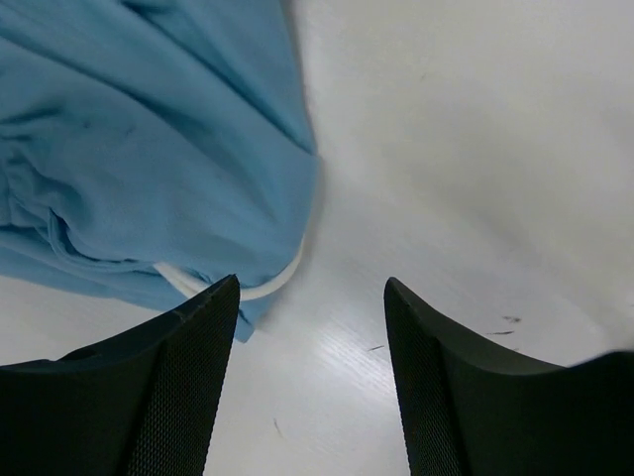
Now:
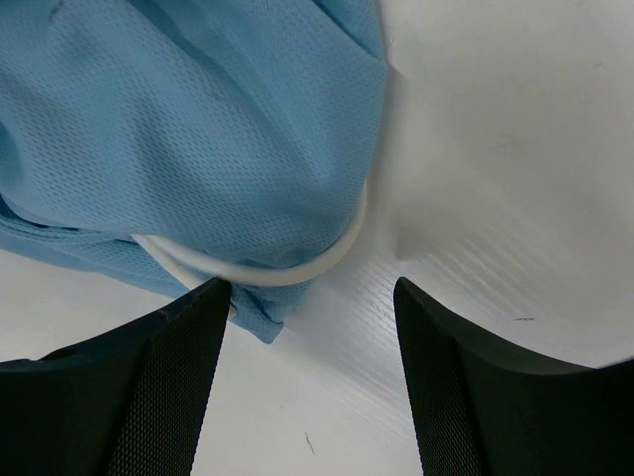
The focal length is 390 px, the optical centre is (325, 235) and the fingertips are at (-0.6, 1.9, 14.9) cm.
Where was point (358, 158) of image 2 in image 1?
[302, 214]
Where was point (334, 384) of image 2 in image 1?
[293, 377]
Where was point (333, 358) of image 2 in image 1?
[290, 354]
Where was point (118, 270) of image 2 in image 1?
[138, 292]
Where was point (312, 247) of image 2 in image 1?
[271, 272]
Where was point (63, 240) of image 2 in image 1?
[108, 269]
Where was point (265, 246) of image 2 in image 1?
[242, 272]
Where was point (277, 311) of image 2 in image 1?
[250, 317]
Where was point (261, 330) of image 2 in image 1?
[240, 332]
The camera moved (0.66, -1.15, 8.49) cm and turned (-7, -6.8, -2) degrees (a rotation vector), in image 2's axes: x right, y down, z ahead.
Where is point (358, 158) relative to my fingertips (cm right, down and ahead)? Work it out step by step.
Match in image 1: (302, 214)
Lens distortion: small
With the camera's turn undone = (302, 214) rotated by (7, 6.8, 2) degrees = (350, 166)
Disparity in x = 350 − 358 = -8 px, too small to triangulate
Estimated depth ≈ 13.2 cm
Right of the camera = (x − centre x) × depth / focal length = (358 − 325) × 13.2 / 390 = 1.1 cm
Down from the camera = (y − centre y) × depth / focal length = (158 − 235) × 13.2 / 390 = -2.6 cm
Offset = (right, down, depth) − fingertips = (1.1, -2.6, 13.2) − (-0.6, 1.9, 14.9) = (1.7, -4.5, -1.7) cm
Between the fingers? no
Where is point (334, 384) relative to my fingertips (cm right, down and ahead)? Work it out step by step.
Match in image 1: (293, 377)
Lens distortion: small
With the camera's turn undone = (293, 377) rotated by (7, 6.8, 2) degrees = (336, 324)
Disparity in y = 324 − 384 = -60 px
Pixels from centre = 324 − 235 = 89 px
Depth = (focal length × move down − pixels from centre × move ahead) / disparity = (390 × (-1.15) − 89 × 8.49) / (-60) = (-448.5 − 755.61) / (-60) = -1204.11 / (-60) = 20.1 cm
Right of the camera = (x − centre x) × depth / focal length = (334 − 325) × 20.1 / 390 = 0.5 cm
Down from the camera = (y − centre y) × depth / focal length = (384 − 235) × 20.1 / 390 = 7.7 cm
Offset = (right, down, depth) − fingertips = (0.5, 7.7, 20.1) − (-0.6, 1.9, 14.9) = (1.1, 5.8, 5.2) cm
Between the fingers? no
